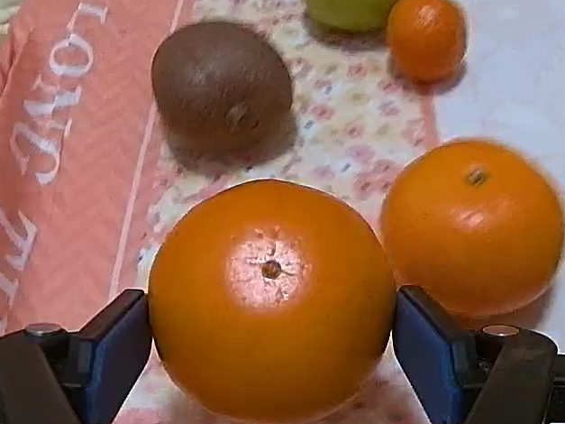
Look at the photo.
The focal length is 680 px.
Query: In a swap of the brown kiwi and the small mandarin at [424, 35], is the brown kiwi's trip across the image toward the left or right?
Result: Right
Query: If I want a cropped picture showing the brown kiwi without the small mandarin at [424, 35], should I cut from the left or right side?
Result: Right
